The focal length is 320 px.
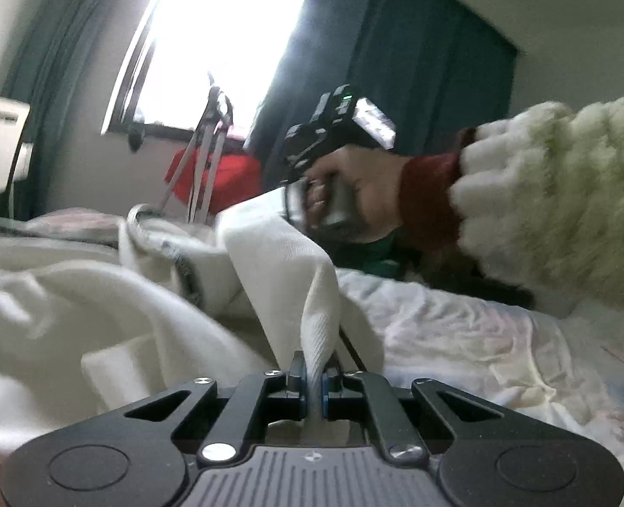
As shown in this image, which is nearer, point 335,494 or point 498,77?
point 335,494

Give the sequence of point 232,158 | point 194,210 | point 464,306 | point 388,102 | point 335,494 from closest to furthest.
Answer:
point 335,494 < point 464,306 < point 194,210 < point 232,158 < point 388,102

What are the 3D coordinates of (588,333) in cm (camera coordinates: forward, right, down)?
(81.4, 103.0, 27.0)

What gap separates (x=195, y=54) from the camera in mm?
1443

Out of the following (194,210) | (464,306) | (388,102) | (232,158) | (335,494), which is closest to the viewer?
(335,494)

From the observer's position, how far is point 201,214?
124.8cm

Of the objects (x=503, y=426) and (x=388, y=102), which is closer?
(x=503, y=426)

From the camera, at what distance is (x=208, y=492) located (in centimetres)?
4.3

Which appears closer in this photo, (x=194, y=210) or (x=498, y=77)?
(x=194, y=210)

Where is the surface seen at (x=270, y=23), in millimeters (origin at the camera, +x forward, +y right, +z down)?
(1461, -239, -1327)

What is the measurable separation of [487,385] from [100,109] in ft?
6.458

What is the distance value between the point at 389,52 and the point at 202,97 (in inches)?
41.86

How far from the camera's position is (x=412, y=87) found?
1568 mm

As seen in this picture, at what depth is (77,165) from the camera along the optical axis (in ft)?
4.412

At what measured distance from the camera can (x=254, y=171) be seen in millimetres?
1302

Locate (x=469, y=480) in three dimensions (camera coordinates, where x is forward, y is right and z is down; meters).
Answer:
(0.042, 0.029, 0.041)

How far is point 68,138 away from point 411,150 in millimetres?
1923

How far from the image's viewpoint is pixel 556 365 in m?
0.578

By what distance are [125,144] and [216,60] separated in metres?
0.671

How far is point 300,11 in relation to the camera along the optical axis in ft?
4.453

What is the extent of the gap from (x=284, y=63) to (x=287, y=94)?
178 millimetres

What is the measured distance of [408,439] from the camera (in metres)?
0.058

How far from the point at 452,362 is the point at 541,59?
2.382 m
